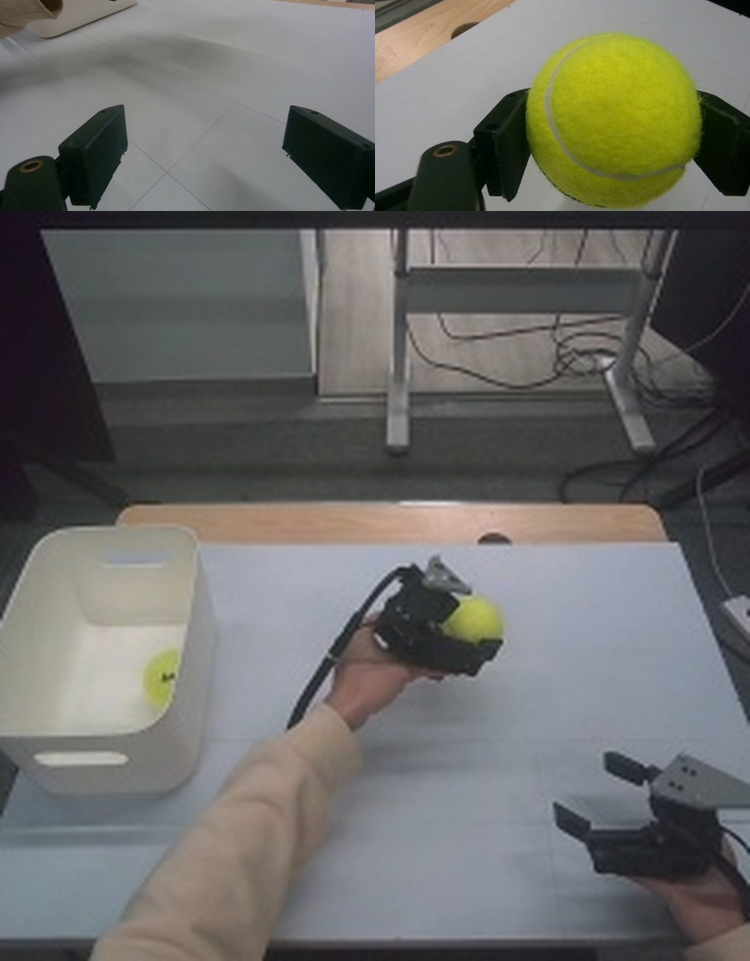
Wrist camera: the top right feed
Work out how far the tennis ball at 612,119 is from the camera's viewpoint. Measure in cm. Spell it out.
Eight centimetres.
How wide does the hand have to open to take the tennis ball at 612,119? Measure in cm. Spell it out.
Seven centimetres.
